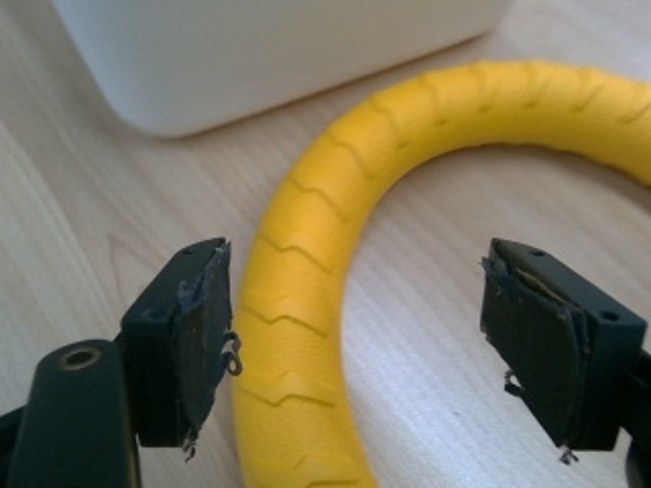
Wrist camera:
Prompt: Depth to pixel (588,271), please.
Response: 214 millimetres

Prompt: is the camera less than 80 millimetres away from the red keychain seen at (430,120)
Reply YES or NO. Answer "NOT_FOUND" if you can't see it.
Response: NOT_FOUND

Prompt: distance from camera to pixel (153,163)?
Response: 221 millimetres

